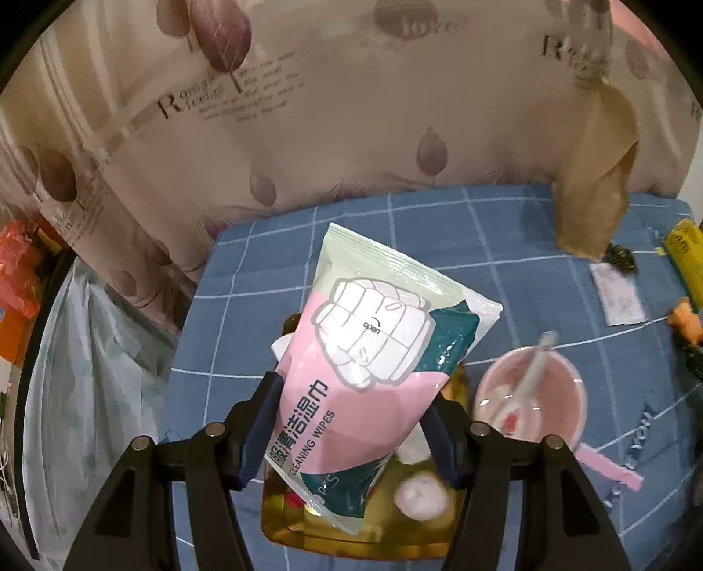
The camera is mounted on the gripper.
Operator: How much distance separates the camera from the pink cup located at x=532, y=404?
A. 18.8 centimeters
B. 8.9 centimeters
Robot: A. 18.8 centimeters
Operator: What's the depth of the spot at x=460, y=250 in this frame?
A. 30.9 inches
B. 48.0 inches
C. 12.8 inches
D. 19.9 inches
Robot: C. 12.8 inches
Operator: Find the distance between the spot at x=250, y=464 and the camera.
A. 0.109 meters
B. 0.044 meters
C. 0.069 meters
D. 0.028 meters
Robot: C. 0.069 meters
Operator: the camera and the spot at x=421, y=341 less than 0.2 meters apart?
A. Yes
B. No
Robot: A. Yes
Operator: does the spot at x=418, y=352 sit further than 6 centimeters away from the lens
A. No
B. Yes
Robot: B. Yes
